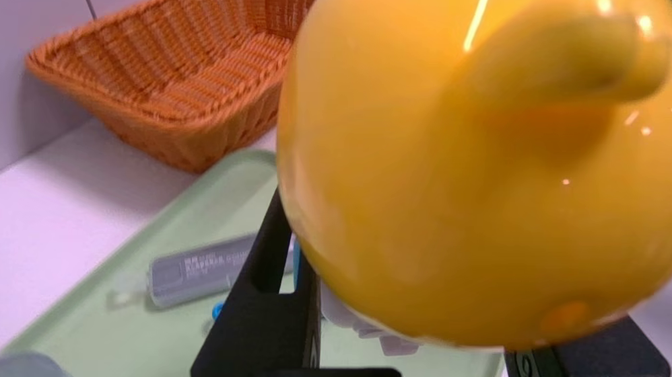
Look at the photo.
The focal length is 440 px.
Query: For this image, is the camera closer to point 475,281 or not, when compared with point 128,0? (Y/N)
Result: Y
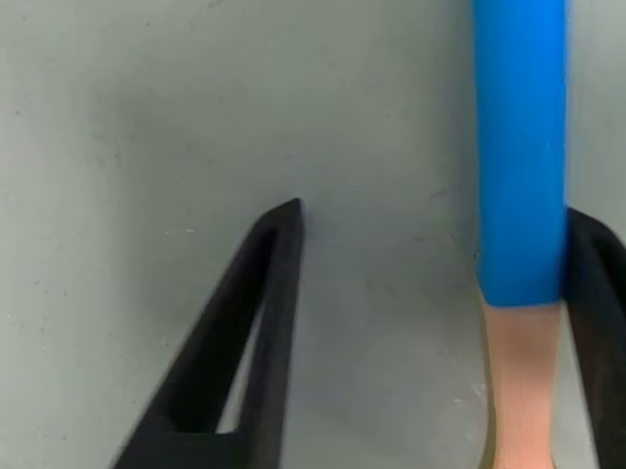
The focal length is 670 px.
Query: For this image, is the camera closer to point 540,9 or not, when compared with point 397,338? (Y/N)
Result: Y
